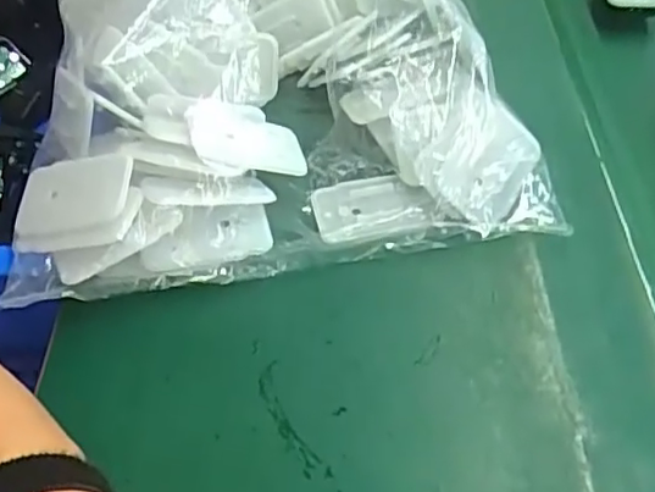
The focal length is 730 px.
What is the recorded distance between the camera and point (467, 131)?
39.5cm

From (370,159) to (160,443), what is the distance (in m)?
0.191

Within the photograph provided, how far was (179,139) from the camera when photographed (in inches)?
15.36

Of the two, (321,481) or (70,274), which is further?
(70,274)

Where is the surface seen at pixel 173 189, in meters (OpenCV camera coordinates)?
(-0.079, -0.029, 0.372)

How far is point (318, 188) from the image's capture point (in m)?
0.421

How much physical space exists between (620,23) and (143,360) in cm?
38.3

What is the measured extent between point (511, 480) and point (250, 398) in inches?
4.61

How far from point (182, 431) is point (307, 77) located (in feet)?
0.771

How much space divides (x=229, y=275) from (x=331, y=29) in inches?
6.78

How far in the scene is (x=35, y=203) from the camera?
38.5cm

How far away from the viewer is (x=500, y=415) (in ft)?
1.093

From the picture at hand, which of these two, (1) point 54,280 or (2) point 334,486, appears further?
(1) point 54,280

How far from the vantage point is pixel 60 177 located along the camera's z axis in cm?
38.3

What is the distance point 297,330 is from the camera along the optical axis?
36.5 centimetres

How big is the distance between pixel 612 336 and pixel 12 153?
1.519 ft

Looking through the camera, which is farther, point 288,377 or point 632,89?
point 632,89

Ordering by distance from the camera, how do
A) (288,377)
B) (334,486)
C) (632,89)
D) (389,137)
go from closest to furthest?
(334,486), (288,377), (389,137), (632,89)

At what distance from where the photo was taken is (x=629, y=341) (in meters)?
0.348

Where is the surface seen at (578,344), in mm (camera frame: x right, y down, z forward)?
(114, 45, 351)

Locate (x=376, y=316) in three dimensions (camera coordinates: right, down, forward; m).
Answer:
(0.023, 0.034, 0.366)

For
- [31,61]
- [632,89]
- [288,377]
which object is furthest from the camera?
[31,61]

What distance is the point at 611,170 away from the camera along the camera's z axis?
1.433ft
